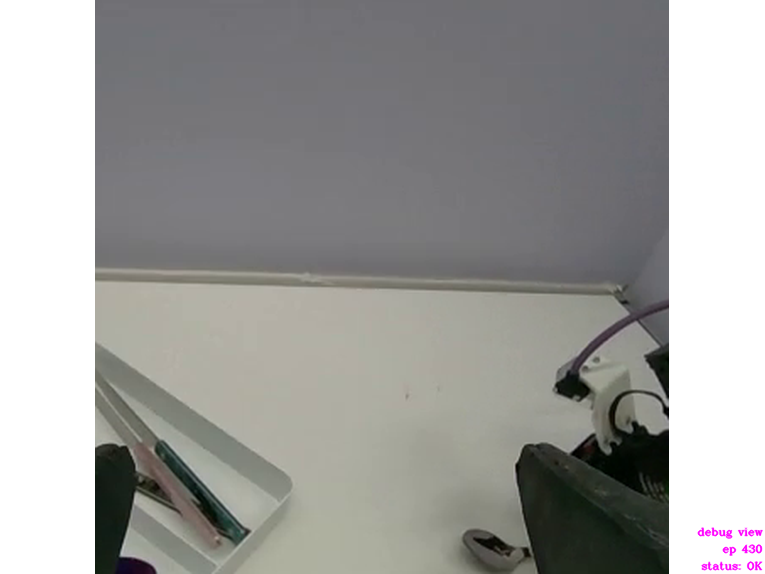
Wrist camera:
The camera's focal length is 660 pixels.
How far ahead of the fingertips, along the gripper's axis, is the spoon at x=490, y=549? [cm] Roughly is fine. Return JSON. {"value_cm": 16}
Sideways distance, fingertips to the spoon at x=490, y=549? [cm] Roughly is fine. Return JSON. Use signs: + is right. {"right_cm": 13}
